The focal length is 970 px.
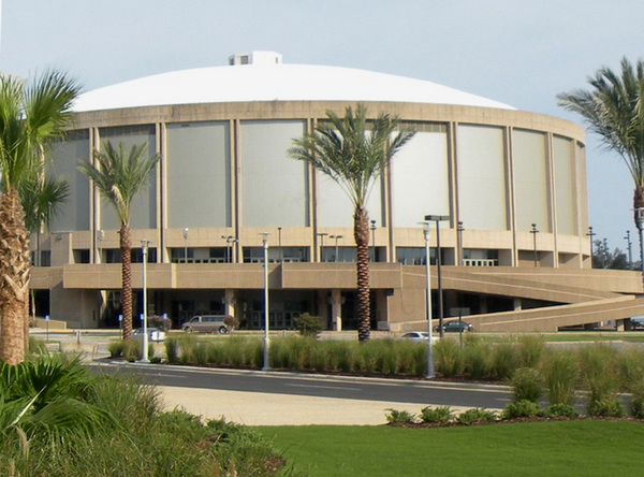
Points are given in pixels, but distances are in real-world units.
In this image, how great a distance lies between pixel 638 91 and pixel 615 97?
3.24ft

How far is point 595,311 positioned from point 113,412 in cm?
6691

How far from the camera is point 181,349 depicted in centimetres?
4069

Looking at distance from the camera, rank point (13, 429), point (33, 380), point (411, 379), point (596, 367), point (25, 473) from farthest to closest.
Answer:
point (411, 379) → point (596, 367) → point (33, 380) → point (13, 429) → point (25, 473)

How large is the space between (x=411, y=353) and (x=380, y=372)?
155 centimetres

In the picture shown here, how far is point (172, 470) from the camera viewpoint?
279 inches

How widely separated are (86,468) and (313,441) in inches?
284

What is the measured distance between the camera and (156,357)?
43062 mm

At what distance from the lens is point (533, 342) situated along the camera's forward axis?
89.0ft

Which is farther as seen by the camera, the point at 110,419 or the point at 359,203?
the point at 359,203

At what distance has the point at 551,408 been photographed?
16312mm

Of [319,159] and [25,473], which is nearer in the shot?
[25,473]

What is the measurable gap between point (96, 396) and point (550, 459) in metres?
5.73

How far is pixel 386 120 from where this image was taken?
41312mm

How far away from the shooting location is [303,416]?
19297 mm

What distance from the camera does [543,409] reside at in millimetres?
16844

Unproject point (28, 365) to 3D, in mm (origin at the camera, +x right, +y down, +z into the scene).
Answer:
(-3298, 1429, 10898)

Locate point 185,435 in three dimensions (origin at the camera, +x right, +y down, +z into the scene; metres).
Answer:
(-1.40, 2.01, 9.92)

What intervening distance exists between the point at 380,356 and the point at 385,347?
0.52 metres

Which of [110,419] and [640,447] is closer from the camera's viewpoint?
[110,419]

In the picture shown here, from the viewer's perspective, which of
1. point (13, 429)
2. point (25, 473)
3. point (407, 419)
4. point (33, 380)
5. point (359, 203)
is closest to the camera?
point (25, 473)

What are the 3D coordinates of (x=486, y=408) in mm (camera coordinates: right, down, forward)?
(3540, 3655, 20844)

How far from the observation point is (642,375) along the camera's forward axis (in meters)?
18.3
